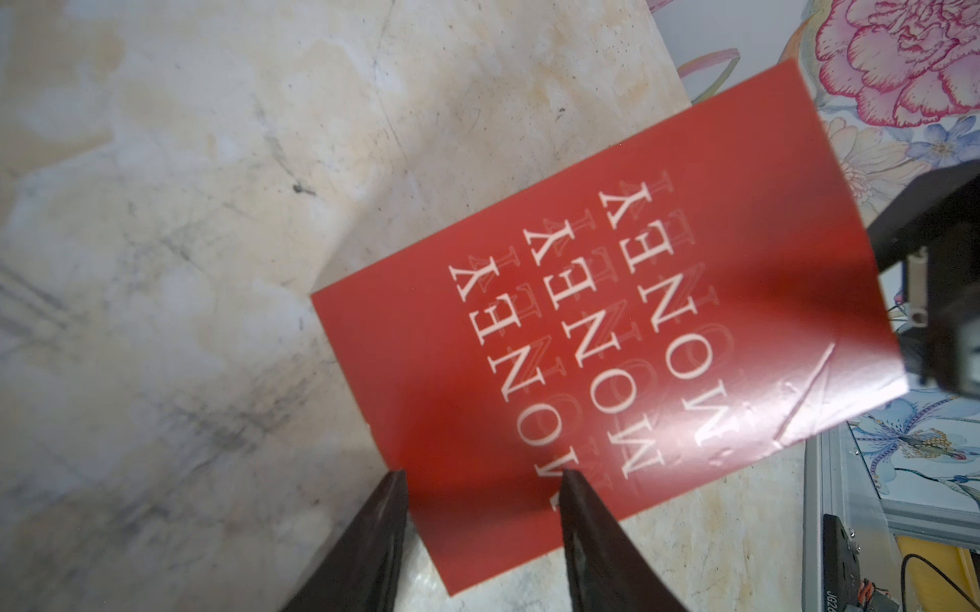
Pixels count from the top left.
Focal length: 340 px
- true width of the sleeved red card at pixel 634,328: 9.0 cm
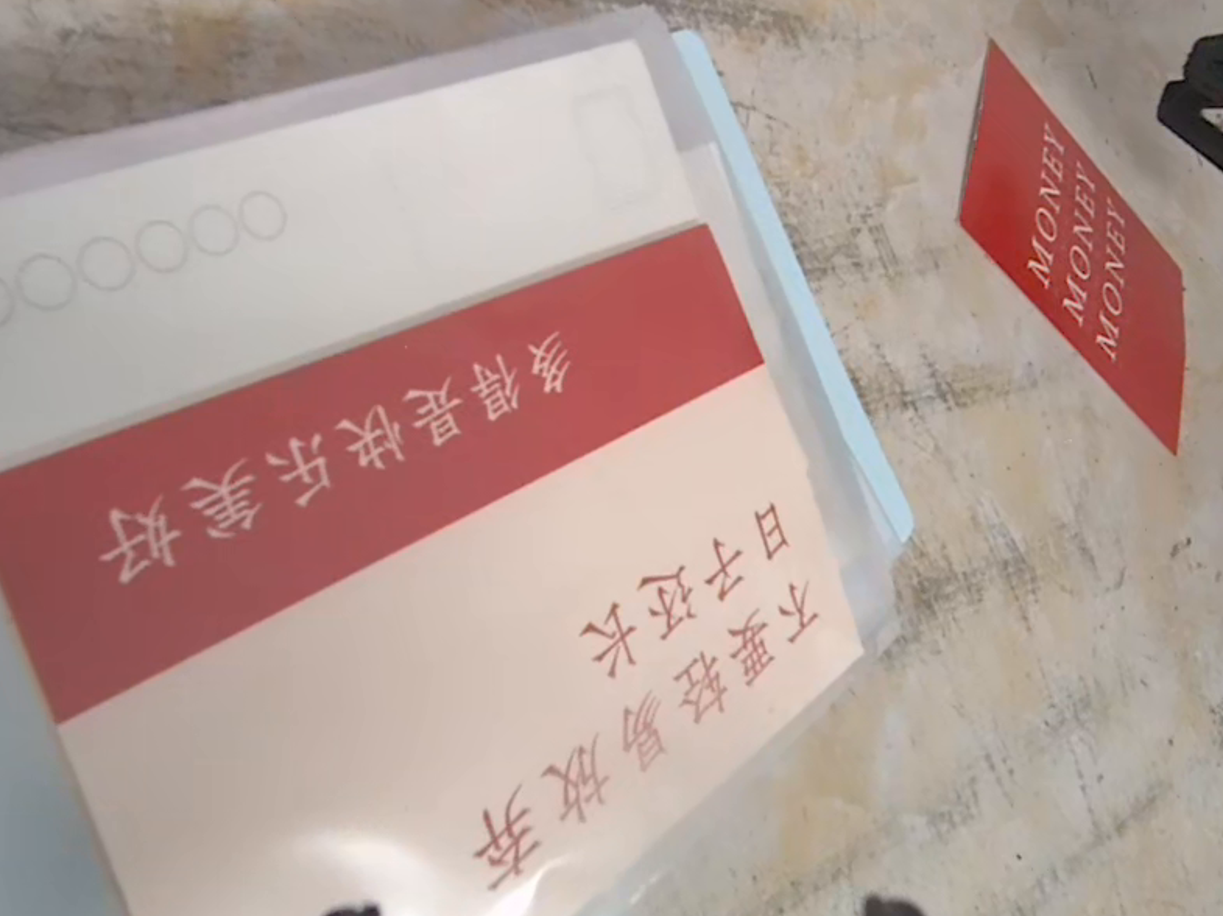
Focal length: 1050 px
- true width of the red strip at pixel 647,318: 3.0 cm
